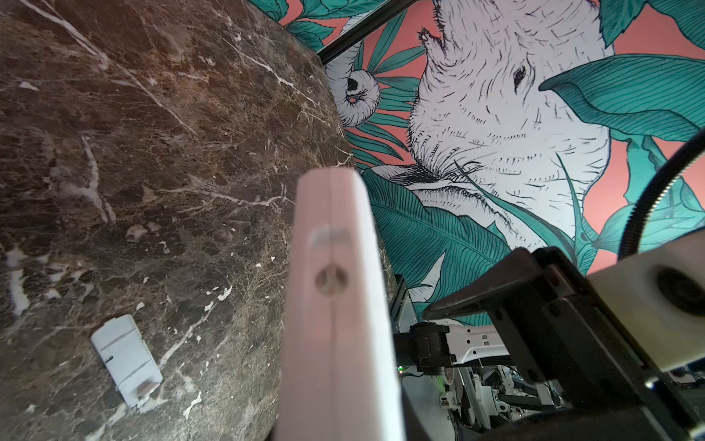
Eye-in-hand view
<question>how far away is the spot at pixel column 213, row 274 from the camera in this shot</question>
<answer>The z-distance from the camera to the spot at pixel column 213, row 274 is 27.0 centimetres.</answer>
<question>I need to know which is nearer the camera, the spot at pixel column 94, row 374 or the spot at pixel column 603, row 67.</question>
<answer>Of the spot at pixel column 94, row 374 and the spot at pixel column 603, row 67, nearest the camera position is the spot at pixel column 94, row 374.</answer>
<question>Is the spot at pixel column 523, row 339 out past 38 centimetres from the camera?</question>
<answer>No</answer>
<question>How far is the spot at pixel column 618, row 381 from where the picture was taken?</question>
<answer>The depth of the spot at pixel column 618, row 381 is 12.7 centimetres.</answer>
<question>How far does the camera sit from the spot at pixel column 445, row 105?</question>
<answer>The camera is separated from the spot at pixel column 445, row 105 by 71.3 centimetres.</answer>
<question>Please determine how far apart the spot at pixel column 445, row 105 and the spot at pixel column 523, row 339 are.</question>
<answer>As the crow flies, the spot at pixel column 445, row 105 to the spot at pixel column 523, row 339 is 67.3 centimetres.</answer>
<question>Estimate the true distance between the spot at pixel column 618, row 381 and the spot at pixel column 213, row 274.</question>
<answer>Straight-line distance, the spot at pixel column 618, row 381 to the spot at pixel column 213, row 274: 31.8 centimetres.</answer>
<question>How far into the scene is the spot at pixel column 89, row 26, counting from the camera?</question>
<answer>The photo places the spot at pixel column 89, row 26 at a depth of 23.2 centimetres.</answer>
